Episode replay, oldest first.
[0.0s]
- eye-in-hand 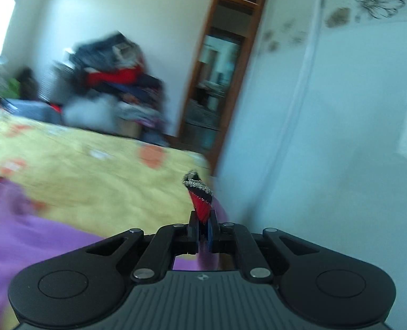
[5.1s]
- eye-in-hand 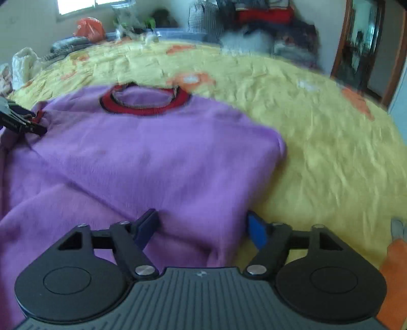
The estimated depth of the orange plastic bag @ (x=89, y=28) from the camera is 1.083 m.
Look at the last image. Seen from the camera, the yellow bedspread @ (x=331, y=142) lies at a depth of 0.225 m.
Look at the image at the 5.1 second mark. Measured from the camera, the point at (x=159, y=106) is 0.274 m away.
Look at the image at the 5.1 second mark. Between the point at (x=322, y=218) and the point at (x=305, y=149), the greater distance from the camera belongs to the point at (x=305, y=149).
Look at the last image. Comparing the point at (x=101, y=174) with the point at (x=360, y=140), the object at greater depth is the point at (x=360, y=140).
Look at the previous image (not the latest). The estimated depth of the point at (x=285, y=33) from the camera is 0.724 m.
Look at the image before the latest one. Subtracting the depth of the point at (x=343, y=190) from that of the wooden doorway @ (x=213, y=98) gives 3.565 m.
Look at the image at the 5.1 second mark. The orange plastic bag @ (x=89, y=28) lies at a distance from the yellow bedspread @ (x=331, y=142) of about 1.879 m.
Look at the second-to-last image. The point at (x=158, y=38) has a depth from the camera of 1.944 m.
